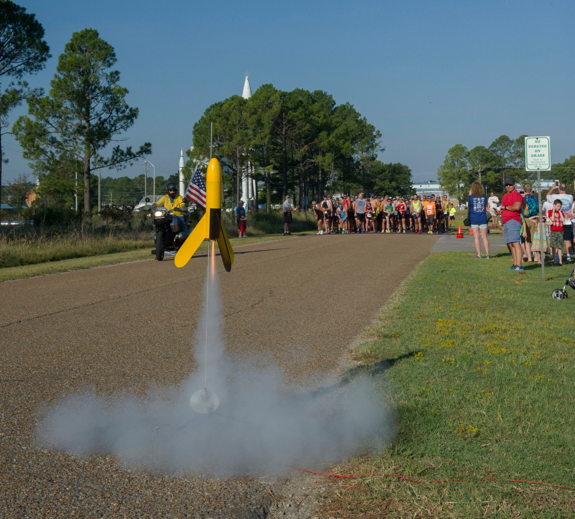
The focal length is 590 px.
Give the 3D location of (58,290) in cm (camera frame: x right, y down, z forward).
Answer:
(-401, 54, 1030)

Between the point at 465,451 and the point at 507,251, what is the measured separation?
49.8 ft

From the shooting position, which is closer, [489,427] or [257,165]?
[489,427]

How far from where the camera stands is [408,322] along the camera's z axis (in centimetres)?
712

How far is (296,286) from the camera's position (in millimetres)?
10766

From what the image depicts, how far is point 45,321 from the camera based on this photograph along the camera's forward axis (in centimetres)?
737

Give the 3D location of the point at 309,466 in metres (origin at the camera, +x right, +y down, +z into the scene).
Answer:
(0.12, 1.17, 3.33)

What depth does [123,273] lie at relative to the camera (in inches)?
507

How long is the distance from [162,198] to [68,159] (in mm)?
17929

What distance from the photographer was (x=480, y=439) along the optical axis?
3492mm

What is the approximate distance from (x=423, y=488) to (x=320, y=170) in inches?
3065

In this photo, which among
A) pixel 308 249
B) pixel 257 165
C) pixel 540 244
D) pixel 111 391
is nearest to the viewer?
pixel 111 391

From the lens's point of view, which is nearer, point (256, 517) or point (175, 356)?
point (256, 517)

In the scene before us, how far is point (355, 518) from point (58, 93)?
99.7 ft

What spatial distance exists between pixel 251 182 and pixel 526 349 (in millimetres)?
73647

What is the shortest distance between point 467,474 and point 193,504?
141 cm

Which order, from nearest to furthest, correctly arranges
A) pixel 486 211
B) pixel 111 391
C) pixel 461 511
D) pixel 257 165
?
pixel 461 511 → pixel 111 391 → pixel 486 211 → pixel 257 165

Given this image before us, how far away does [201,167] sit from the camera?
54.9 metres

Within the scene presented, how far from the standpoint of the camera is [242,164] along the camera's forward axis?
56.2 m

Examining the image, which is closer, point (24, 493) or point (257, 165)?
point (24, 493)

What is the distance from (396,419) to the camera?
3.83m

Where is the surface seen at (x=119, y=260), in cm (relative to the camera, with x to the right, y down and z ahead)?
(-459, 3, 1608)

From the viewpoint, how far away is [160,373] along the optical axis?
509cm
